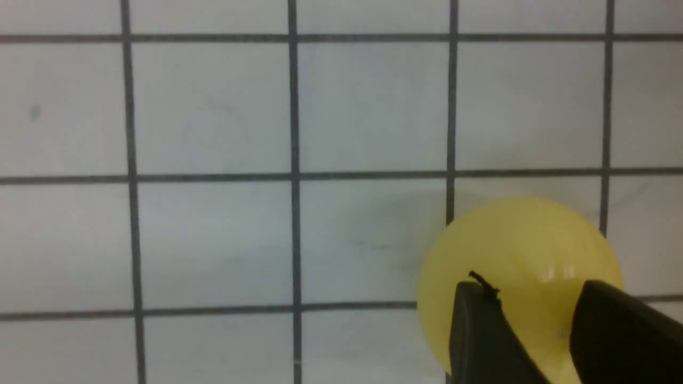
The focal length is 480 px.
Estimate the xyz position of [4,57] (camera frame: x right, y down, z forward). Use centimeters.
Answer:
(-10.2, -4.2, 14.4)

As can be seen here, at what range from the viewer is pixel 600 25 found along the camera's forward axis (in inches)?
5.91

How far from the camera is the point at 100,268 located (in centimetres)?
15.0

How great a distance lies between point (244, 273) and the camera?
152 millimetres

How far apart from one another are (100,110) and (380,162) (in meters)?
0.087

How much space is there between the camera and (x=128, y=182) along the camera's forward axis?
5.85 inches

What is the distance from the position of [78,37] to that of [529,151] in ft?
0.465

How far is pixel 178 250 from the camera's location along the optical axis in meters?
0.151

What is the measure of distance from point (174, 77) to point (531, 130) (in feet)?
0.366

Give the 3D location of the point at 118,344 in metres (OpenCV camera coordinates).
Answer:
(-0.071, 0.046, 0.153)

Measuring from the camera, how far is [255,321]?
15.4 cm

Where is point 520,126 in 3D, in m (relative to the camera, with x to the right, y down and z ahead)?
(0.055, -0.023, 0.152)

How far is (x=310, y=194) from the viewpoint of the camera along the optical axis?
0.151 meters

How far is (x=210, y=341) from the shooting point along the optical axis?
0.154 m

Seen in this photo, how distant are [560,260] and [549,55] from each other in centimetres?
6.8

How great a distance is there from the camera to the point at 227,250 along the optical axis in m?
0.152

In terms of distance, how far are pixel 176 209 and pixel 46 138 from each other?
44 mm

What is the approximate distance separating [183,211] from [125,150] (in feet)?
0.083
